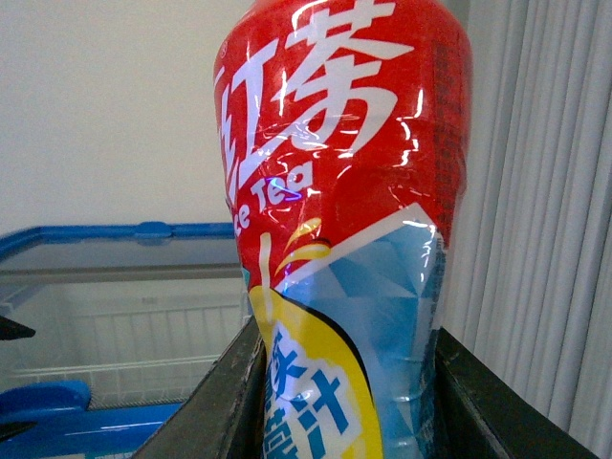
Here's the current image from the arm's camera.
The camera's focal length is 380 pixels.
Q1. Is the drink bottle located at <344, 190> out past 9 centimeters from the camera? Reply YES or NO.
A1. NO.

Q2. Please report the distance between the lens and the spot at <402, 367>. (in cm) Number only.
A2. 6.7

Q3. At what distance from the camera does the spot at <535, 239> appear, in cm? Number only.
A3. 56.8

Q4. Given 3 centimeters, is the spot at <302, 283> nearer the camera than that? Reply YES or NO.
A4. NO.

Q5. I want to know how far the spot at <380, 52> is from the drink bottle located at <344, 190>. (in cm) Number only.
A5. 2.7

Q6. From the camera, how far is the spot at <441, 183>, in cm? Number only.
A6. 6.8

Q7. What's the distance to the spot at <295, 72> from the camera position, in cm? Number only.
A7. 7.1

Q8. What's the camera depth reading for the spot at <380, 52>, in cm? Number only.
A8. 6.9

